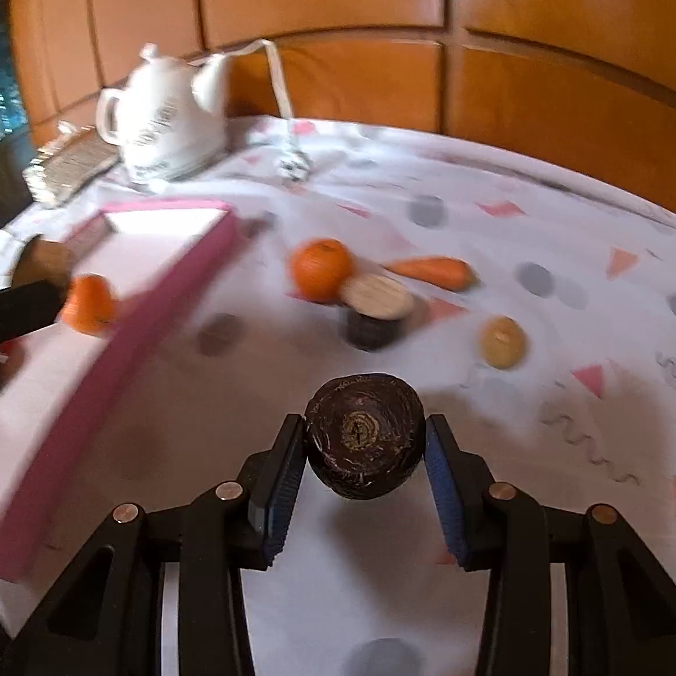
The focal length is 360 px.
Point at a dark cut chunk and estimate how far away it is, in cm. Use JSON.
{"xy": [377, 309], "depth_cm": 18.1}
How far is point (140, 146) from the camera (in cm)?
33.2
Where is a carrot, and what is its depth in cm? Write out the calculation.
Location: (433, 270)
Edge pixels: (394, 261), (475, 279)
Size in the image = sqrt((475 - 394)^2 + (279 - 261)^2) = 83 px
Real size: about 5.6 cm
Distance from the camera = focal length * real size / size in the image = 360 * 5.6 / 83 = 24.3 cm
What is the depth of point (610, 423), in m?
0.158
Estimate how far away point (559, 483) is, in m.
0.138
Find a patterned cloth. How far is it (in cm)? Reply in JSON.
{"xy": [632, 357], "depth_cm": 18.8}
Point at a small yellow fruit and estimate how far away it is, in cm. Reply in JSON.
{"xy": [502, 342], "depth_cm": 17.7}
